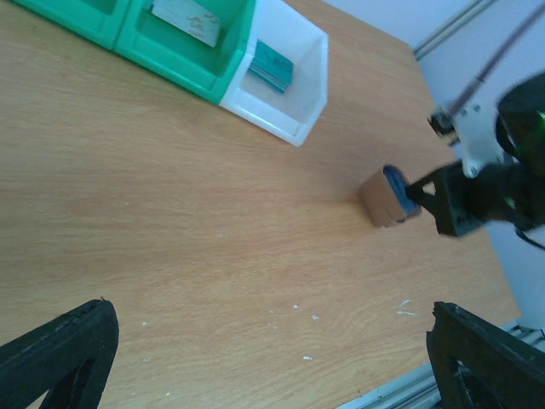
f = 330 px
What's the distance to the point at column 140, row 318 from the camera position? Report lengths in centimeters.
28.5 cm.
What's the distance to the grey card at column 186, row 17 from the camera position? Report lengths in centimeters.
43.3 cm.
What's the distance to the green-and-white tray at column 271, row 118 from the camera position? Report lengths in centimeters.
41.2 cm.
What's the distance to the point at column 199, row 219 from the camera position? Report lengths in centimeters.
35.1 cm.
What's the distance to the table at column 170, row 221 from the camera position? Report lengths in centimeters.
33.2 cm.
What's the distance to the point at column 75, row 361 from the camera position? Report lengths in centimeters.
7.6 cm.
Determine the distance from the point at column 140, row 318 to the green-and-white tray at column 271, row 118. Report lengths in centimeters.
26.5 cm.
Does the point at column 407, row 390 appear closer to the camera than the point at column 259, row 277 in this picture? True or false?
False.
